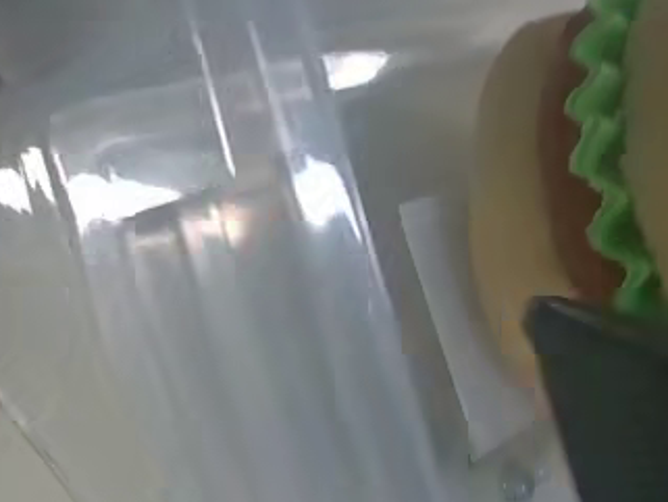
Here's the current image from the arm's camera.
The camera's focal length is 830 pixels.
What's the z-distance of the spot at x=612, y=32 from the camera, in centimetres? Approximately 15.3 cm.
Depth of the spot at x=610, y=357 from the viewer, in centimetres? About 8.7 cm.
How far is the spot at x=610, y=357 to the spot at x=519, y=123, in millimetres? About 89 mm apart.
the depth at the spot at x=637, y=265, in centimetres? 14.7 cm.
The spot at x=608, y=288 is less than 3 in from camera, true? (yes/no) No
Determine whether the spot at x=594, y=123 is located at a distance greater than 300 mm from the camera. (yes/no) No
